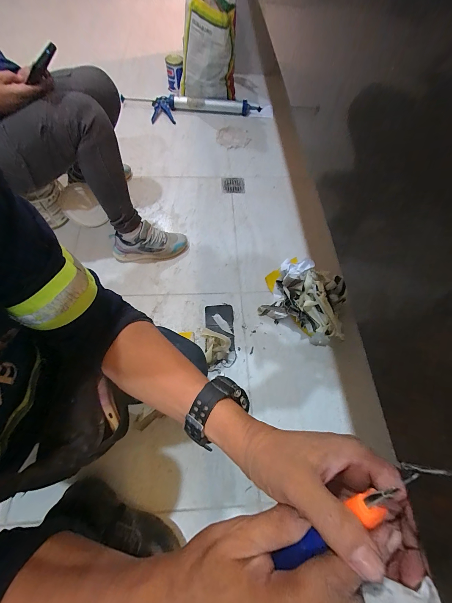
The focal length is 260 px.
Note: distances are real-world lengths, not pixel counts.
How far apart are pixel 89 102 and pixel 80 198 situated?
44.3 centimetres

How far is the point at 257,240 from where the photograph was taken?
1074 millimetres

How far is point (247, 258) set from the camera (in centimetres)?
102.2

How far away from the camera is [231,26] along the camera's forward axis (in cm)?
111.6

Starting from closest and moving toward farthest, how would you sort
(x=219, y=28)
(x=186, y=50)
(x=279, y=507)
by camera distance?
(x=279, y=507)
(x=219, y=28)
(x=186, y=50)

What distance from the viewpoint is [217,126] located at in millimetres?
1396

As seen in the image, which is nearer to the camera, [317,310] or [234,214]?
[317,310]

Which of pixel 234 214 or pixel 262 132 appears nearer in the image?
pixel 234 214

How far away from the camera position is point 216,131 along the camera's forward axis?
53.84 inches

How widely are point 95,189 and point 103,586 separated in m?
0.83

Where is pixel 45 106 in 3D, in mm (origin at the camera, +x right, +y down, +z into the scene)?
(-425, -459, 618)

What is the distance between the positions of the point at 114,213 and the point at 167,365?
2.216 ft

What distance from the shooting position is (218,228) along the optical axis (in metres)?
1.07

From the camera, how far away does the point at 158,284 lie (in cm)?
92.8

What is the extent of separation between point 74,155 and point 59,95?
12.9 cm

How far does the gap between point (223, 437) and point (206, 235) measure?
2.956 ft

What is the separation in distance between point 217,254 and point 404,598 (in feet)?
3.09

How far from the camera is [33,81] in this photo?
62.1 centimetres

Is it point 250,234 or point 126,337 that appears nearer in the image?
point 126,337

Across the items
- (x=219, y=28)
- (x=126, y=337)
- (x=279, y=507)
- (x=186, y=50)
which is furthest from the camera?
(x=186, y=50)

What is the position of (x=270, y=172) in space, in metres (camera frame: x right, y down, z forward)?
(0.210, -0.604, 1.238)

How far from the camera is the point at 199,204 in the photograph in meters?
1.13

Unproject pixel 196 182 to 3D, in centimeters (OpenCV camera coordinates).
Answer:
(-13.2, -53.1, 117.6)
